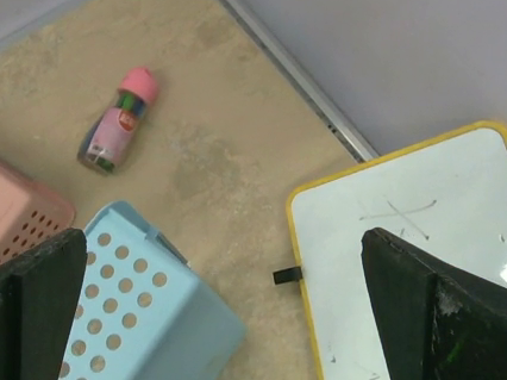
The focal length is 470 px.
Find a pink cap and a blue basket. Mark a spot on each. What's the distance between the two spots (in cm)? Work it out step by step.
Pink cap: at (138, 81), depth ≈ 53.1 cm
Blue basket: at (154, 336), depth ≈ 28.4 cm
Difference across the image ≈ 21.9 cm
Depth difference = 53.1 - 28.4 = 24.7 cm
Total distance = √(difference across the image² + depth difference²) = √(21.9² + 24.7²) = 33.0 cm
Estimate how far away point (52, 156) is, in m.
0.555
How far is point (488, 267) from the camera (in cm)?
36.5
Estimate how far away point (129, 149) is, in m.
0.550
